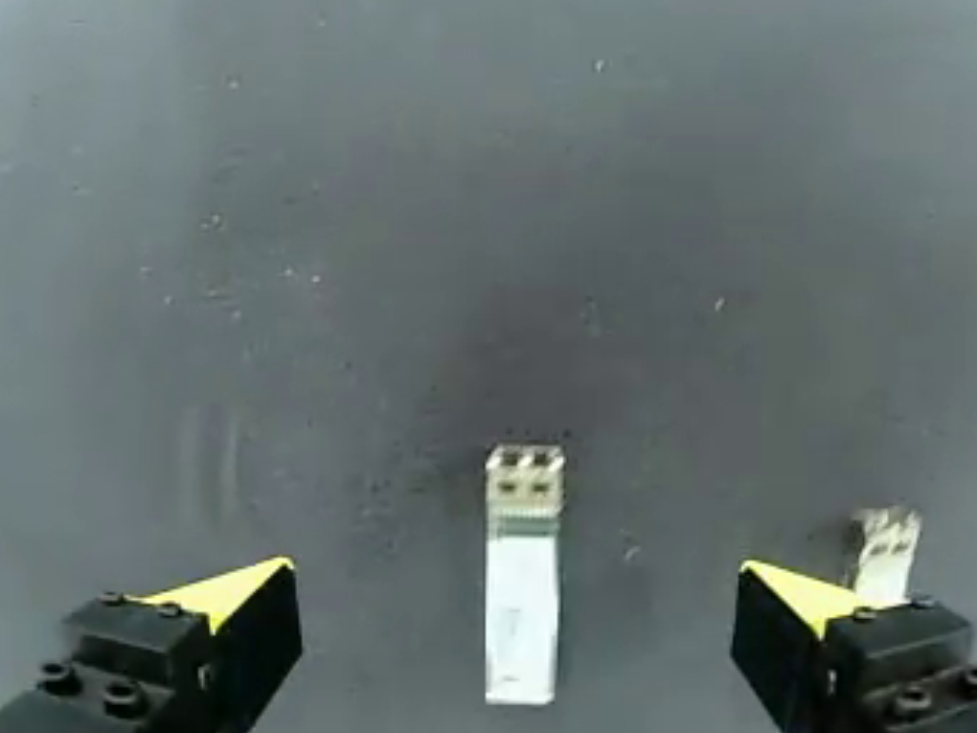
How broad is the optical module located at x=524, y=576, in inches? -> The optical module located at x=524, y=576: about 0.6in.
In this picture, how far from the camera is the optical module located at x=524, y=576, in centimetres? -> Somewhere near 11.8cm.
